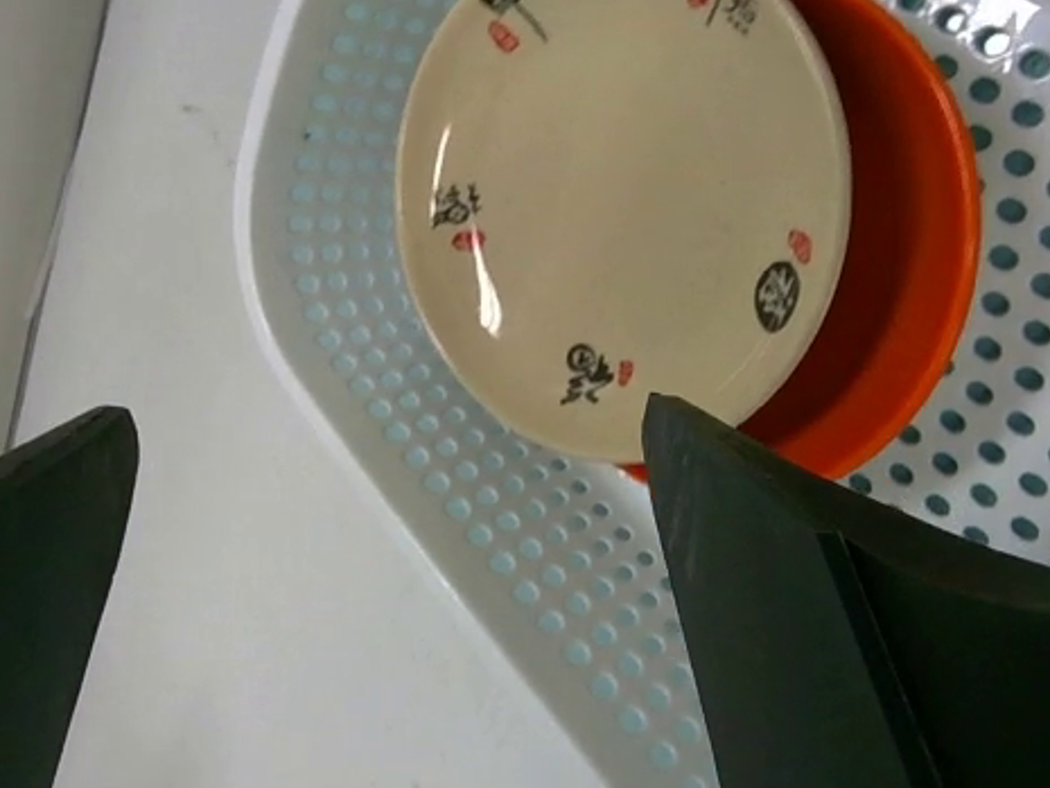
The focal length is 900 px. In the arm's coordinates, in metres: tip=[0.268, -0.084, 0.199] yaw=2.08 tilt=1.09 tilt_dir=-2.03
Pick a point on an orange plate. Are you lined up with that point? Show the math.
Orange plate: pixel (902, 242)
Going straight down, the gripper lands at: (741, 356)
Error right in the image ≈ 0.034 m
Error up in the image ≈ 0.029 m
Image right, in the arm's axes = (cos(yaw), sin(yaw)) = (cos(2.08), sin(2.08)) = (-0.487, 0.873)
Image up, in the arm's axes = (-sin(yaw), cos(yaw)) = (-0.873, -0.487)
Move = error right × image right + error up × image up = 0.034 × (-0.487, 0.873) + 0.029 × (-0.873, -0.487) = (-0.042, 0.016) m
Goal = tip + move = (0.268, -0.084) + (-0.042, 0.016) = (0.226, -0.068) m
Distance to move = √((-0.042)² + 0.016²) = 0.045 m
Lined up (within 0.02 m)? 0.045 ≥ 0.02, so no
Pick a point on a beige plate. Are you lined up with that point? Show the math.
Beige plate: pixel (619, 174)
Going straight down, the gripper lands at: (741, 356)
Error right in the image ≈ -0.038 m
Error up in the image ≈ 0.050 m
Image right, in the arm's axes = (cos(yaw), sin(yaw)) = (cos(2.08), sin(2.08)) = (-0.487, 0.873)
Image up, in the arm's axes = (-sin(yaw), cos(yaw)) = (-0.873, -0.487)
Move = error right × image right + error up × image up = -0.038 × (-0.487, 0.873) + 0.050 × (-0.873, -0.487) = (-0.025, -0.058) m
Goal = tip + move = (0.268, -0.084) + (-0.025, -0.058) = (0.243, -0.142) m
Distance to move = √((-0.025)² + (-0.058)²) = 0.063 m
Lined up (within 0.02 m)? 0.063 ≥ 0.02, so no
